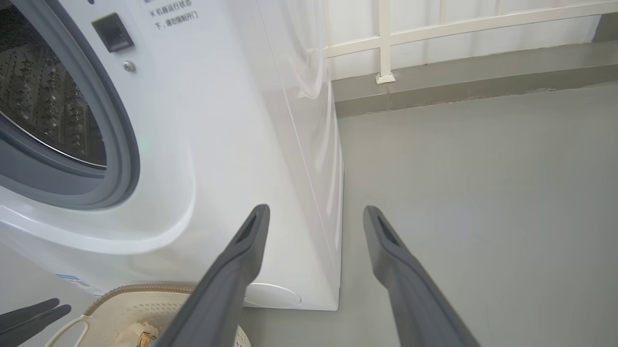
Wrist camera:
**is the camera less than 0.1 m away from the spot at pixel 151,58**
no

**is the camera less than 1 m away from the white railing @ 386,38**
yes

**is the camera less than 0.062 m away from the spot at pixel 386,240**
no

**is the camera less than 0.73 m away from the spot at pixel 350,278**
yes

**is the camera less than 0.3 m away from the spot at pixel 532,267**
no

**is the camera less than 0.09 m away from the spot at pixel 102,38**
no

